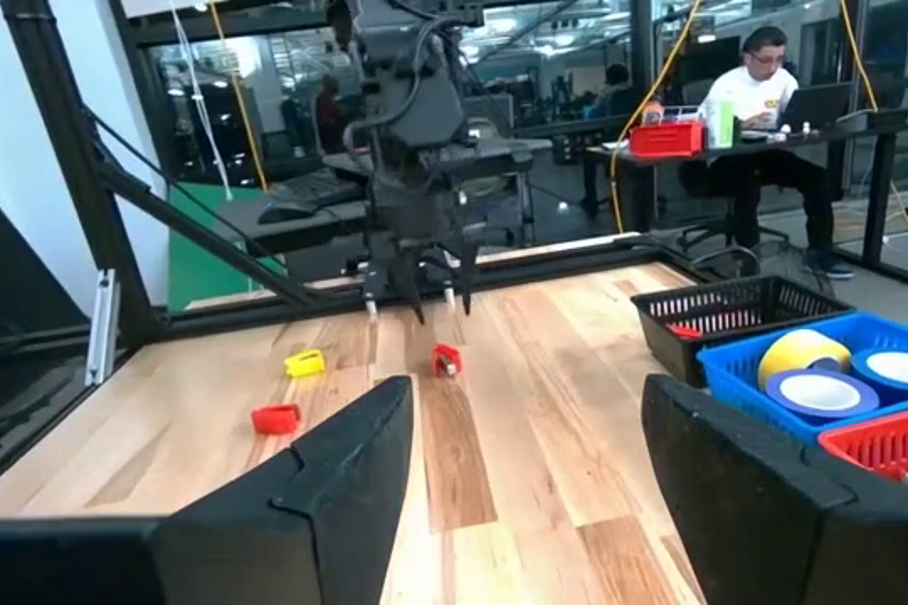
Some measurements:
What's the straight-line gap from fingertip to the blue bin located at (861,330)? Give it in inches. Just the number.

16.4

If we only count the gripper's forward direction, how far is the yellow roll located at (804,350) from the fingertips? Give it in inches. Just the number.

9.8

How deep is the blue tape roll located at (819,394) relative to the fingertips, in the gripper's pointing direction? Give it in inches. Just the number.

8.0

Need the left-right offset of the yellow roll located at (804,350) wrt the fingertips. Give it in inches. Just the number. Positive means right.

8.4

The blue tape roll located at (819,394) sits on which side of the fingers, left or right?

right

